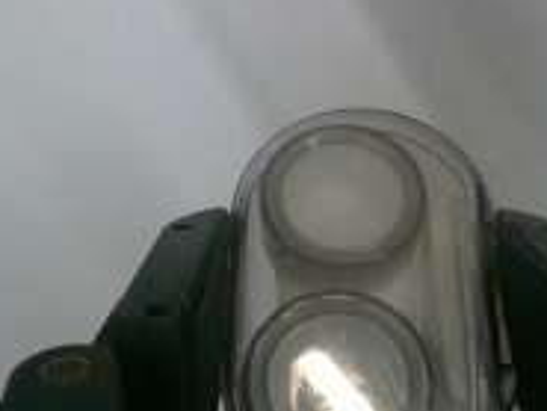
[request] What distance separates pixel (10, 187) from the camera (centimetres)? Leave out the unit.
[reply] 22.6
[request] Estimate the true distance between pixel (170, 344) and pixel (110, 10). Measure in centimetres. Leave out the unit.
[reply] 18.4
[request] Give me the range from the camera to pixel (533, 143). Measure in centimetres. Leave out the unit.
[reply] 21.7
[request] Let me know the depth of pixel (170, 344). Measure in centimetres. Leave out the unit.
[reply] 7.2
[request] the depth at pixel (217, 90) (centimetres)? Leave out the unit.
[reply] 22.6
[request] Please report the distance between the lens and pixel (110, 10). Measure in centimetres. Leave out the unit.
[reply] 23.0
